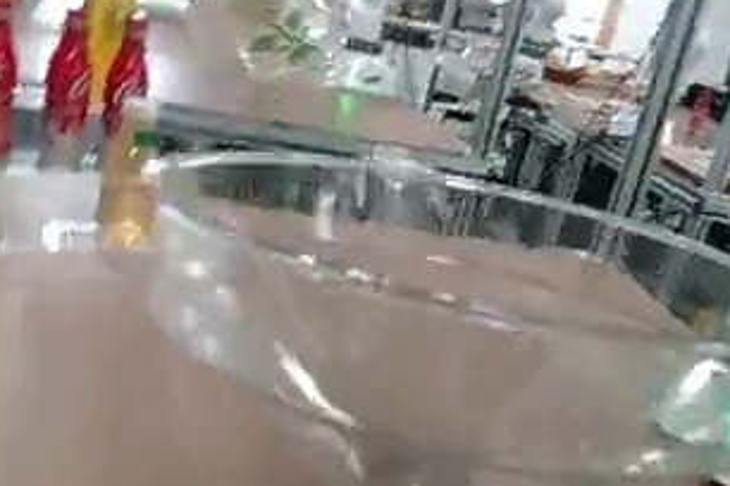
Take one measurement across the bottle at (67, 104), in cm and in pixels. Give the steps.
True size ≈ 18.8 cm
Edges: (65, 168), (71, 11)
Apparent size = √((71 - 65)² + (168 - 11)²) = 157 px
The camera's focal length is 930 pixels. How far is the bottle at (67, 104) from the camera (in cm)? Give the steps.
Distance from the camera = focal length × true size / apparent size = 930 × 18.8 / 157 = 111.4 cm
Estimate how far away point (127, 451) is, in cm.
74.2
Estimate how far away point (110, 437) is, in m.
0.755
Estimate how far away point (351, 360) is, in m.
0.147
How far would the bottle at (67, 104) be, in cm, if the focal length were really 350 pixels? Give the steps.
Distance from the camera = focal length × true size / apparent size = 350 × 18.8 / 157 = 41.9 cm
